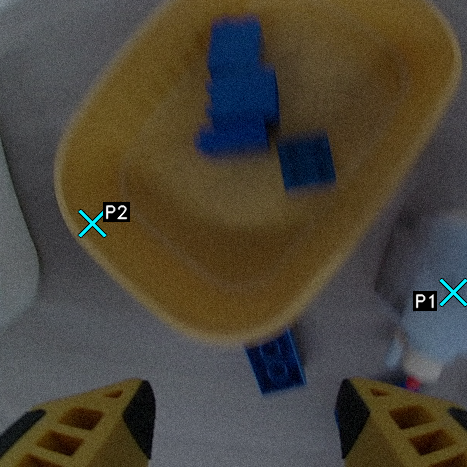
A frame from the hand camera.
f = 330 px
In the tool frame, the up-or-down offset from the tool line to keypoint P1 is 0.7 cm up.
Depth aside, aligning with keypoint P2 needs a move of 9.4 cm left and 1.4 cm up.
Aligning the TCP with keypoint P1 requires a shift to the right.
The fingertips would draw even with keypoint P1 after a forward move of 3.9 cm.
